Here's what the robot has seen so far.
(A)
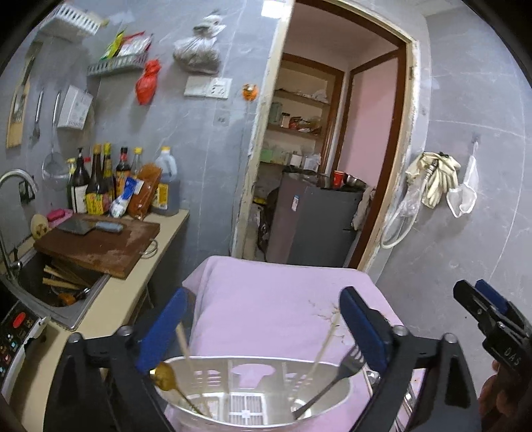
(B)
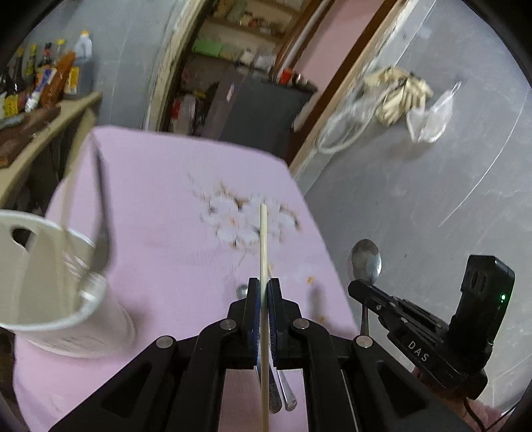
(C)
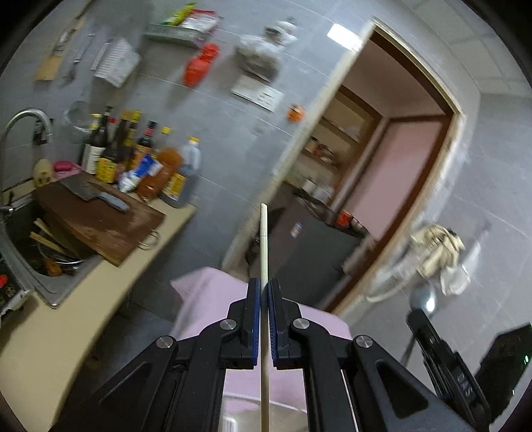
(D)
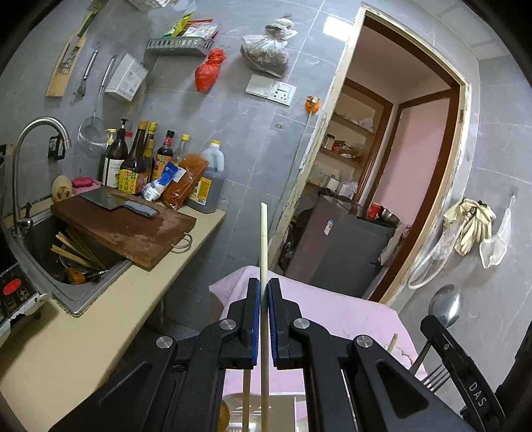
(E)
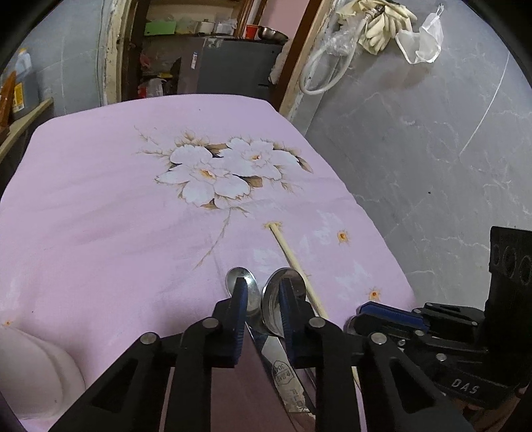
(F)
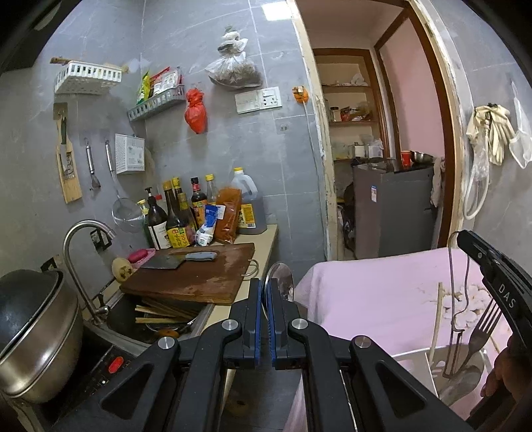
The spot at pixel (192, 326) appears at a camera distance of 36.0 cm.
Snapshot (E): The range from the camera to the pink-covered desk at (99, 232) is 12.5 cm.
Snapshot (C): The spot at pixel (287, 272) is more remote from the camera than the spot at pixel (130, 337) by 54.1 cm.
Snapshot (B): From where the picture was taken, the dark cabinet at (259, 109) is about 102.0 cm away.
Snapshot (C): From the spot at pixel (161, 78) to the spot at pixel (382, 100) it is 211.2 cm.
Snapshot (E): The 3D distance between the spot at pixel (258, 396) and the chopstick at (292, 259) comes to 10.3 cm.
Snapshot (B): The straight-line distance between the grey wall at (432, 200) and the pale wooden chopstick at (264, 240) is 66.4 cm.
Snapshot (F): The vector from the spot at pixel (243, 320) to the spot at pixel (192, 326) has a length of 35.1 cm.
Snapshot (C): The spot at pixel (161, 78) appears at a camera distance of 55.8 cm.
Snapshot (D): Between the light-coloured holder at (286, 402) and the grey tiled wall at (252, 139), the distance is 73.1 cm.
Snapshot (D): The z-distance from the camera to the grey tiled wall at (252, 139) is 68.3 cm.
